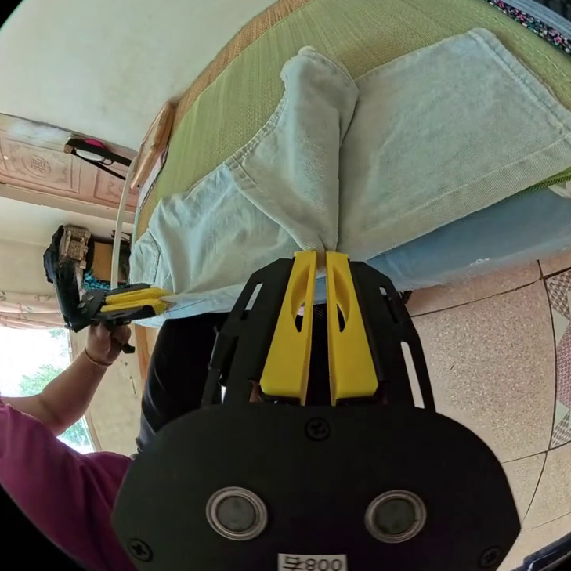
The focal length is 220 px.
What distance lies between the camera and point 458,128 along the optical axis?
0.12 meters

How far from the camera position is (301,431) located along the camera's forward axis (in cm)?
4.9

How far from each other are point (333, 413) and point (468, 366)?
2.603 ft

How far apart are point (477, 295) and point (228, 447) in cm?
78.1

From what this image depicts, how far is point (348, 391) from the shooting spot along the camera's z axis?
6.1cm

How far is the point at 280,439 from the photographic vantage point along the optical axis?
4.8 centimetres

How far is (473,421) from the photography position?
495mm

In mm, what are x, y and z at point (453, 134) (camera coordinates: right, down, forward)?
(148, -135, 130)

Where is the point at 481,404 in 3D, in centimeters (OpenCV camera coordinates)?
(62.5, 42.7, 48.7)

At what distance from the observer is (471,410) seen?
1.665 ft

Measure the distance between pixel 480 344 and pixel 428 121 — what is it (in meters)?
0.70

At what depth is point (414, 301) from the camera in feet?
2.22

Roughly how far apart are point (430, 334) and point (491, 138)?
68.5 centimetres

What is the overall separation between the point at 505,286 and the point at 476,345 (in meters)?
0.21

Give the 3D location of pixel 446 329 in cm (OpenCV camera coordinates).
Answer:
(52.2, 16.0, 59.9)

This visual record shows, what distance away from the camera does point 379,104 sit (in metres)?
0.18

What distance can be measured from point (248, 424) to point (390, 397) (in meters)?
0.04

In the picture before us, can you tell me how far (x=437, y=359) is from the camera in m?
0.62
